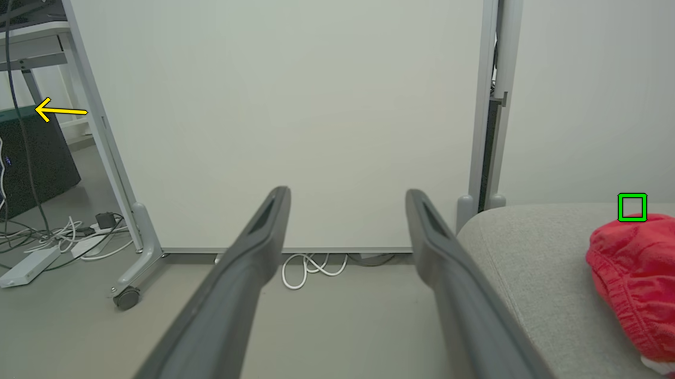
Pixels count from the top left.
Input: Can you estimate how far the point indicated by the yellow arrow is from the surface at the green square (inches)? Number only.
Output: 105.6
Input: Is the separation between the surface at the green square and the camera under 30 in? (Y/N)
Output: Y.
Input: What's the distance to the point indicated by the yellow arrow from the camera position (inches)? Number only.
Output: 68.4
